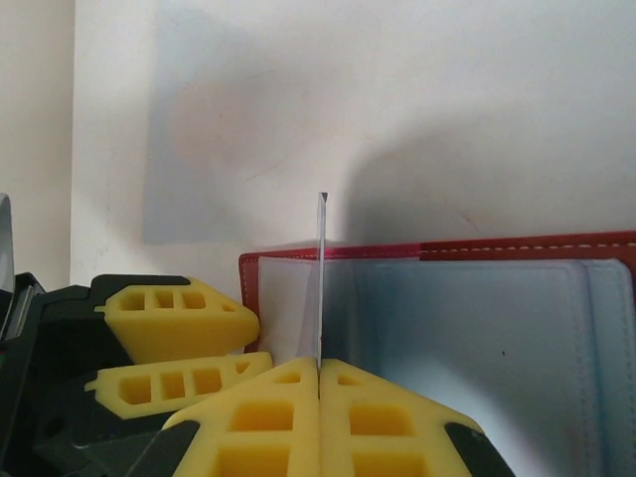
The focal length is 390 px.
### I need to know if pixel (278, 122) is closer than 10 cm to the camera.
nope

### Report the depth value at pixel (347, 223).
About 13.8 cm from the camera.

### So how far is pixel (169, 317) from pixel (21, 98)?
53.7 cm or so.

